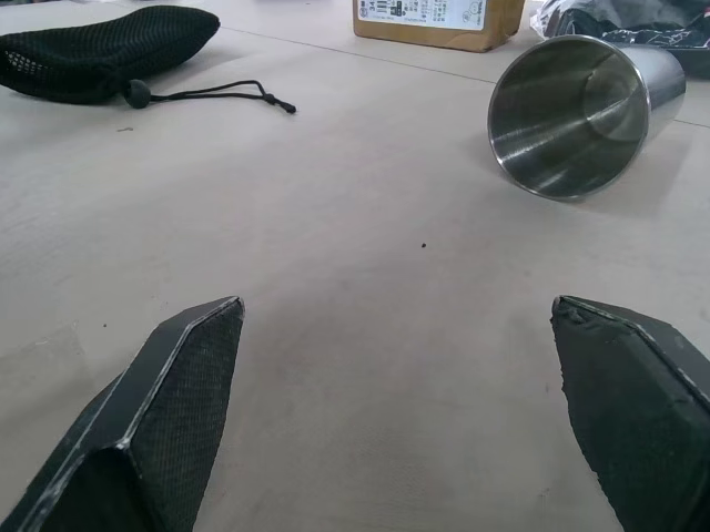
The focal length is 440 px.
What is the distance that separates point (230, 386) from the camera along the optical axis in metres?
0.097

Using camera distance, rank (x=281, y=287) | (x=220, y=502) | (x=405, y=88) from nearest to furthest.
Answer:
(x=220, y=502) → (x=281, y=287) → (x=405, y=88)

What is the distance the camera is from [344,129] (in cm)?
22.2

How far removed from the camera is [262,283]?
0.437ft

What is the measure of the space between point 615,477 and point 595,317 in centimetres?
2.7

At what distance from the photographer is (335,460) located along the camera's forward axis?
0.298 ft

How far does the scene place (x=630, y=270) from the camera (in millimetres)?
134

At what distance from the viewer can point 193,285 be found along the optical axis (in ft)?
0.437

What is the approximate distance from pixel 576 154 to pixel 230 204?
14.8 centimetres

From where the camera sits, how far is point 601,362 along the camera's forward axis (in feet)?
0.252

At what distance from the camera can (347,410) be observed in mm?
100

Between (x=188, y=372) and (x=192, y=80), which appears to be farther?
(x=192, y=80)

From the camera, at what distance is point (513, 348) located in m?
0.111

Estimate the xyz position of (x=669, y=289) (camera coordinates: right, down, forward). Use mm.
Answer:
(93, 7, 127)

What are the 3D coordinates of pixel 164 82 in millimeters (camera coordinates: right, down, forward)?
(-125, -124, 290)

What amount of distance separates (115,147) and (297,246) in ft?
0.419

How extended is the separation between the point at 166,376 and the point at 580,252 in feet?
0.426

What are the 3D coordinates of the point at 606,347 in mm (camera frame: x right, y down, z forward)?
(45, 14, 76)

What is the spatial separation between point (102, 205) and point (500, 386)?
0.159 metres

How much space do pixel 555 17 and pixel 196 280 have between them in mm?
310

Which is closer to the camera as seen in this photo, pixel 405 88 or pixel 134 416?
pixel 134 416

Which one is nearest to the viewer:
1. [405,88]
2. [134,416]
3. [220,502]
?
[134,416]

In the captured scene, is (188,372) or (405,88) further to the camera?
(405,88)
